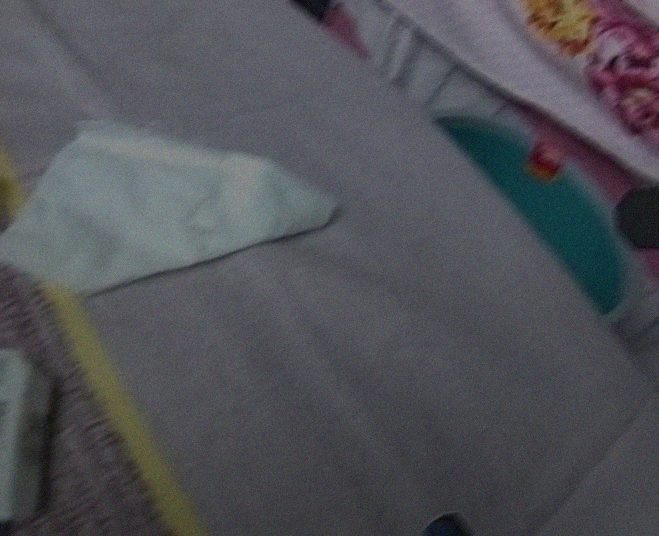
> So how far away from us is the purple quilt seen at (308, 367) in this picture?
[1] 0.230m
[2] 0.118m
1
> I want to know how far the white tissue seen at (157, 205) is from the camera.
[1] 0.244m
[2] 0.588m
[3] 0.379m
1
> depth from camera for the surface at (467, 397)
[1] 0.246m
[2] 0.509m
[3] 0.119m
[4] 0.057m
1
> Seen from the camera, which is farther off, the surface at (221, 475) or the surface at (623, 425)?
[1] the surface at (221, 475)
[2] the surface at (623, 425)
2
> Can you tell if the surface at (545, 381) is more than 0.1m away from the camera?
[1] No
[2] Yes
2
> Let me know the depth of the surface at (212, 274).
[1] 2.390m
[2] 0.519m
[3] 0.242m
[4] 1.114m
3
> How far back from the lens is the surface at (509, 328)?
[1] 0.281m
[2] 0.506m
1
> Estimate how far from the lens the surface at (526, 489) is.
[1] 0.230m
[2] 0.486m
1
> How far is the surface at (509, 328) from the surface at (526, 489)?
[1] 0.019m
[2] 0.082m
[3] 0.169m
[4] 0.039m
2
